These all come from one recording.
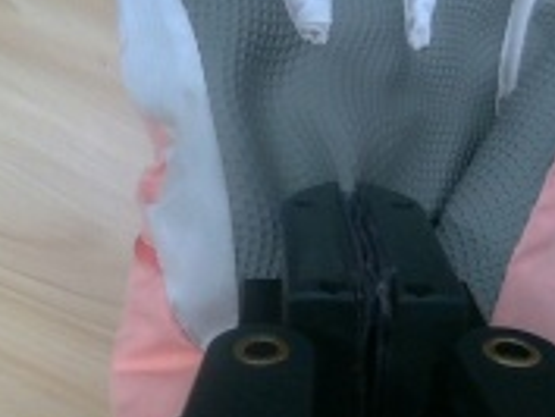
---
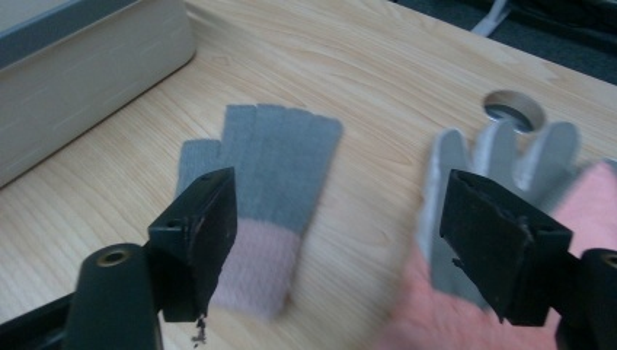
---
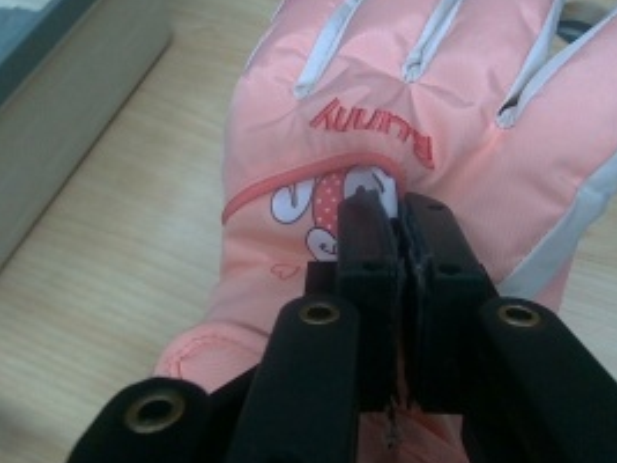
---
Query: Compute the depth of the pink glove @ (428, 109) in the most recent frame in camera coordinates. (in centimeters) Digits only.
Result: 12.4
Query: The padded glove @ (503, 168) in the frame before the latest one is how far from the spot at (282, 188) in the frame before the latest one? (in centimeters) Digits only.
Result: 13.9
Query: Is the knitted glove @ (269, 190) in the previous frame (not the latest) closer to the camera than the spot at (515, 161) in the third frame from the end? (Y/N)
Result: N.
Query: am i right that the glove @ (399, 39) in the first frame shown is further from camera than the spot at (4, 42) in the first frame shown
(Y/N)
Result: N.
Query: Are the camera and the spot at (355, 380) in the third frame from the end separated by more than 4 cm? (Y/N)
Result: Y.
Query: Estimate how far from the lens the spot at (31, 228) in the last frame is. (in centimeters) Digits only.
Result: 28.3
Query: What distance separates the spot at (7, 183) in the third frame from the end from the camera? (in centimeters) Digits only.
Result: 20.3
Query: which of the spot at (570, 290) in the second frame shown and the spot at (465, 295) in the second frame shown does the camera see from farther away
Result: spot at (465, 295) in the second frame shown
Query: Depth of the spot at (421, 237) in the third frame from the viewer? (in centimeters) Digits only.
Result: 8.7
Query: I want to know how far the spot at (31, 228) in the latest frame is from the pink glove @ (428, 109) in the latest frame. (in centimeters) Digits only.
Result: 24.3
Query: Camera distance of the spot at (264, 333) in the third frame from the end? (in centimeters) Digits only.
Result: 7.4
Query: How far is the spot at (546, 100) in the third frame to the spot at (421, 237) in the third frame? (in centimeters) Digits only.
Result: 5.9
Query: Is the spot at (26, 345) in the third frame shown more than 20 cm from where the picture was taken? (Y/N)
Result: Y.
